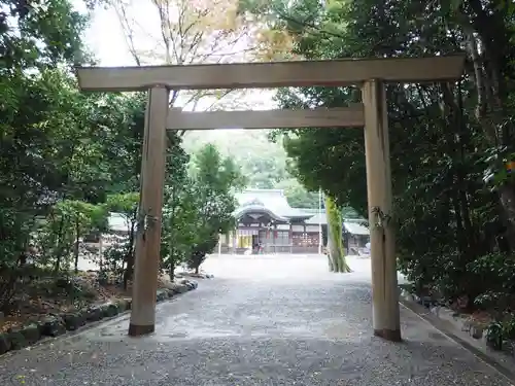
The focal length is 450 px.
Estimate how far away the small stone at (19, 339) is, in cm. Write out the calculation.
Edge pixels: (9, 340), (26, 340)
True span ≈ 16.6 cm
Span in the image = 26 - 9 = 17 px
Depth = focal length × true span / span in the image = 450 × 16.6 / 17 = 439.4 cm
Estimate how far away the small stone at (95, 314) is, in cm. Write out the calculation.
Edge pixels: (86, 314), (103, 315)
True span ≈ 22.9 cm
Span in the image = √((103 - 86)² + (315 - 314)²) = 17 px
Depth = focal length × true span / span in the image = 450 × 22.9 / 17 = 606.2 cm
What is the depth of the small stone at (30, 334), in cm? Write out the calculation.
Edge pixels: (29, 325), (33, 343)
True span ≈ 19.2 cm
Span in the image = √((33 - 29)² + (343 - 325)²) = 18 px
Depth = focal length × true span / span in the image = 450 × 19.2 / 18 = 480.0 cm
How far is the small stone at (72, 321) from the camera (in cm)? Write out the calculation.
Edge pixels: (63, 318), (85, 318)
True span ≈ 27.6 cm
Span in the image = 85 - 63 = 22 px
Depth = focal length × true span / span in the image = 450 × 27.6 / 22 = 564.5 cm
